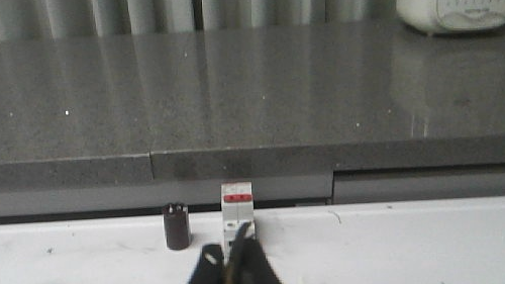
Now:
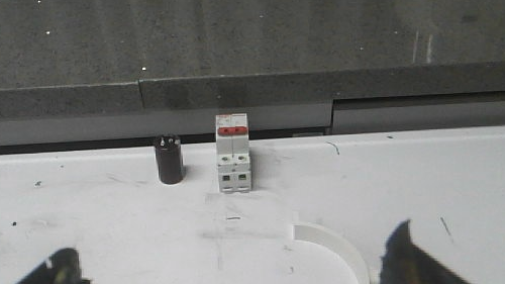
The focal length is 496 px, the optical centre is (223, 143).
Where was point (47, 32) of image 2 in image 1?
[66, 112]
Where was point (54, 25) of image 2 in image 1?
[72, 106]
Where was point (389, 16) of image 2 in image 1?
[382, 97]
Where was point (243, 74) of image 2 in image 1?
[248, 146]
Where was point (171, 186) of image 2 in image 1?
[178, 252]
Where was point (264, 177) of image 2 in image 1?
[268, 244]
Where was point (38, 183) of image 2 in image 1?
[50, 250]
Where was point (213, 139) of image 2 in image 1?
[219, 208]
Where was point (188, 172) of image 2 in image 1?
[195, 239]
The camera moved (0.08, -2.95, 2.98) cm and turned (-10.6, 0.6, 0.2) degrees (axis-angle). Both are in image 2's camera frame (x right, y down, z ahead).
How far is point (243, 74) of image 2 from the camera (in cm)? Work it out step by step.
In image 1: (248, 146)
Lens distortion: small
With the camera's turn undone = (248, 146) rotated by (10.6, -0.6, -0.2) degrees = (243, 53)
Disparity in y = 53 - 74 = -21 px
Pixels from centre = 53 - 143 = -90 px
Depth = (focal length · move down - pixels from centre · move ahead) / disparity = (496 · (-2.95) - (-90) · 2.98) / (-21) = (-1463.2 - (-268.2)) / (-21) = -1195 / (-21) = 56.9 cm
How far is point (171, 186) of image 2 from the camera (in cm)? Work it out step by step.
In image 1: (178, 252)
Lens distortion: small
With the camera's turn undone = (178, 252) rotated by (10.6, -0.6, -0.2) degrees = (174, 159)
Disparity in y = 159 - 186 = -27 px
Pixels from centre = 159 - 143 = 16 px
Depth = (focal length · move down - pixels from centre · move ahead) / disparity = (496 · (-2.95) - 16 · 2.98) / (-27) = (-1463.2 - 47.68) / (-27) = -1510.88 / (-27) = 56.0 cm
